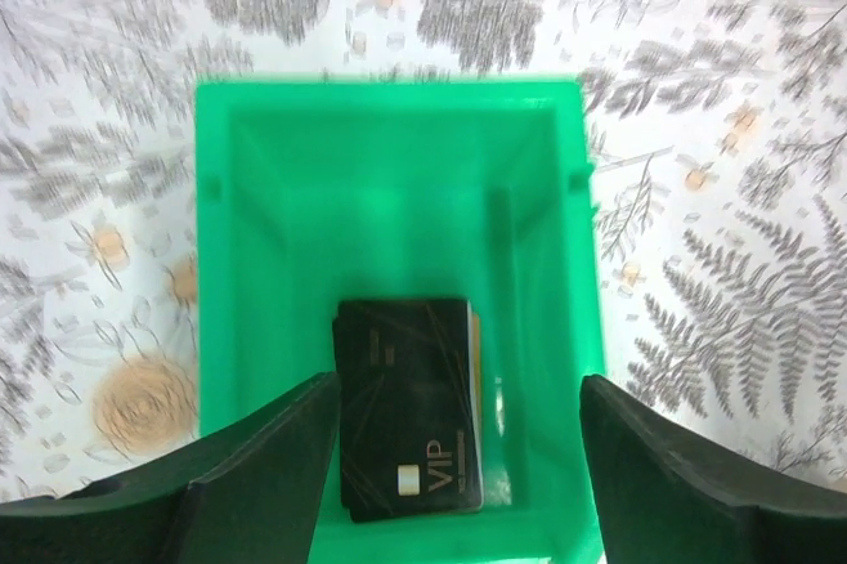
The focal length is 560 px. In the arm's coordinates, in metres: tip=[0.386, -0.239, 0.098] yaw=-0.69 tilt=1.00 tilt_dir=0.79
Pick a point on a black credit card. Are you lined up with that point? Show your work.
Black credit card: at (407, 406)
Where the gripper would land if lowered vertically: (437, 383)
Error right in the picture ≈ -0.013 m
Error up in the picture ≈ -0.009 m
Picture right, in the arm's axes = (cos(yaw), sin(yaw)) = (cos(-0.69), sin(-0.69)) = (0.771, -0.637)
Picture up, in the arm's axes = (-sin(yaw), cos(yaw)) = (0.637, 0.771)
Move = error right × picture right + error up × picture up = -0.013 × (0.771, -0.637) + (-0.009) × (0.637, 0.771) = (-0.016, 0.001) m
New position = tip + move = (0.386, -0.239) + (-0.016, 0.001) = (0.370, -0.238) m
Length of the move = √((-0.016)² + 0.001²) = 0.016 m
Lined up (within 0.02 m)? 0.016 < 0.02, so yes
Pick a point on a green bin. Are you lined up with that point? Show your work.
Green bin: at (384, 108)
Where the gripper would land if lowered vertically: (437, 383)
Error right in the picture ≈ -0.022 m
Error up in the picture ≈ 0.087 m
Picture right, in the arm's axes = (cos(yaw), sin(yaw)) = (cos(-0.69), sin(-0.69)) = (0.771, -0.637)
Picture up, in the arm's axes = (-sin(yaw), cos(yaw)) = (0.637, 0.771)
Move = error right × picture right + error up × picture up = -0.022 × (0.771, -0.637) + 0.087 × (0.637, 0.771) = (0.038, 0.081) m
New position = tip + move = (0.386, -0.239) + (0.038, 0.081) = (0.424, -0.158) m
Length of the move = √(0.038² + 0.081²) = 0.089 m
Lined up (within 0.02 m)? 0.089 ≥ 0.02, so no
